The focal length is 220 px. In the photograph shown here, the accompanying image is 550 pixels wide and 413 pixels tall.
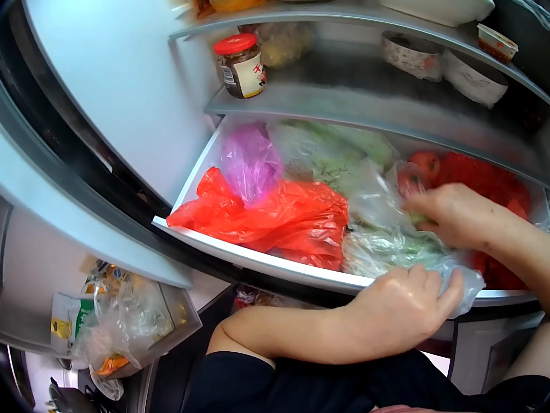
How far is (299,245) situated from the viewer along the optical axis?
0.240m

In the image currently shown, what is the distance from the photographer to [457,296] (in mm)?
127

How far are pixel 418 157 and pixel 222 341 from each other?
0.454m

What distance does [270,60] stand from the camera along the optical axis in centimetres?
32.7

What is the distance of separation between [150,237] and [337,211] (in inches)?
10.64

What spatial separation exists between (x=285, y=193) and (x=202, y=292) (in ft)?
1.473

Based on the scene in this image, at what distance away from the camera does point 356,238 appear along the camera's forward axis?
241mm

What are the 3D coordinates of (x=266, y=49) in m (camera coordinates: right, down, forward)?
(-0.018, -0.274, 0.309)

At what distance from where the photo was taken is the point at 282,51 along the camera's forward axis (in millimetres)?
324

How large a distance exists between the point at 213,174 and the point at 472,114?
1.476 feet

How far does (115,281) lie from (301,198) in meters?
0.297

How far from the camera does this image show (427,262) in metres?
0.206

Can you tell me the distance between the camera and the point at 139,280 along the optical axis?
11.02 inches

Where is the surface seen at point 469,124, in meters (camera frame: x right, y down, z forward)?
(0.322, -0.130, 0.231)

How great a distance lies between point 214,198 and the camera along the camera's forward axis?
0.259m

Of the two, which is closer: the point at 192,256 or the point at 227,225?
the point at 227,225

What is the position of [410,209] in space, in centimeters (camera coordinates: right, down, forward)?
(17.8, 0.7, 24.6)

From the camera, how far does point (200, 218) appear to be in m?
0.238

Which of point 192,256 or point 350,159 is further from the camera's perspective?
point 192,256

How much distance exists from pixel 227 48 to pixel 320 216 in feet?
0.844
